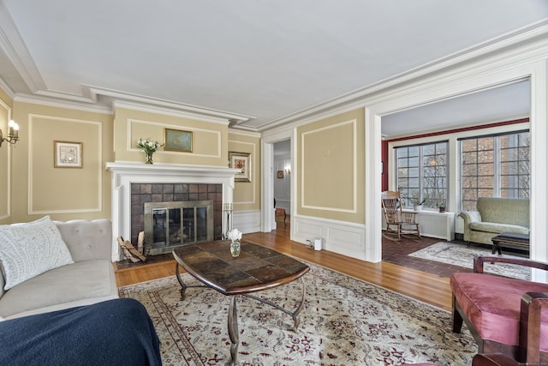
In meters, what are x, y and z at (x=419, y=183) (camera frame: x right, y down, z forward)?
(3.76, 0.02, 6.46)

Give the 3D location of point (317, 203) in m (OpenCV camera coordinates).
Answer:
(0.84, 0.40, 4.85)

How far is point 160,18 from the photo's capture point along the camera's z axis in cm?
215

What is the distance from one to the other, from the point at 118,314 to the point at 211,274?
0.72 metres

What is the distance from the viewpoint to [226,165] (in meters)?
5.16

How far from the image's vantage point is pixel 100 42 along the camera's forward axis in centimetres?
250

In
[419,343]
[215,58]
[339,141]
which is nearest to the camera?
[419,343]

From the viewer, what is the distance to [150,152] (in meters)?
4.13

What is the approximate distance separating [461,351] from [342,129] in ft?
11.0

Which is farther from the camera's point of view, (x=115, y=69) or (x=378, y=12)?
(x=115, y=69)

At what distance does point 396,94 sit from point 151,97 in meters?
3.71

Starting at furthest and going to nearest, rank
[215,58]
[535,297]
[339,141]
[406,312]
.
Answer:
[339,141], [215,58], [406,312], [535,297]

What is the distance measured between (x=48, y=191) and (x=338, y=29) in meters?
4.81

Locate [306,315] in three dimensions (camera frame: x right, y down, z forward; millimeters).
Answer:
(298, 1198, 2264)

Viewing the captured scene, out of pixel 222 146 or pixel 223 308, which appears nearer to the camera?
pixel 223 308

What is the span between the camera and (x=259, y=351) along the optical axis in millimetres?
1778

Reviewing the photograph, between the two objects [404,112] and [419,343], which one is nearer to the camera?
[419,343]

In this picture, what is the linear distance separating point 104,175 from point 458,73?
218 inches

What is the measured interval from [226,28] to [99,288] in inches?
92.9

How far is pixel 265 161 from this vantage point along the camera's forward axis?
633cm

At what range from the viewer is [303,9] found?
2.04 m

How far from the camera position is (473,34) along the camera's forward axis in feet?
7.80

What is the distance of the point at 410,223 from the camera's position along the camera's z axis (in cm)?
557
